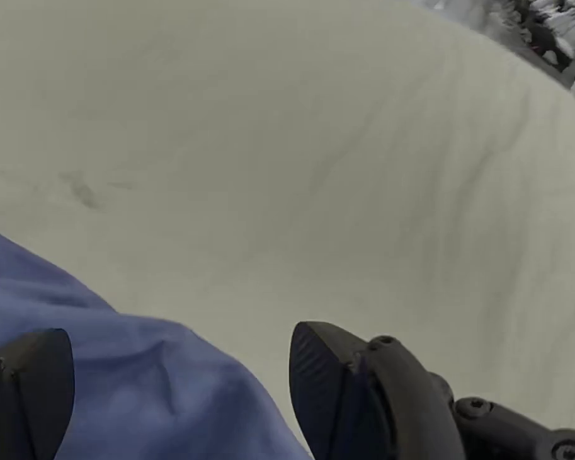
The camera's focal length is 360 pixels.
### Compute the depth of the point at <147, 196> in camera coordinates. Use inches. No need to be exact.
7

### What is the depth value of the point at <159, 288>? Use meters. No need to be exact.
0.16

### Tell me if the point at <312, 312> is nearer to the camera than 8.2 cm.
Nope

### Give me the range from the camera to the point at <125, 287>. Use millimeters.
157

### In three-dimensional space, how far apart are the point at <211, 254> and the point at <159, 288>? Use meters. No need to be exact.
0.03

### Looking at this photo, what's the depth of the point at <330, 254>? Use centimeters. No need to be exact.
21

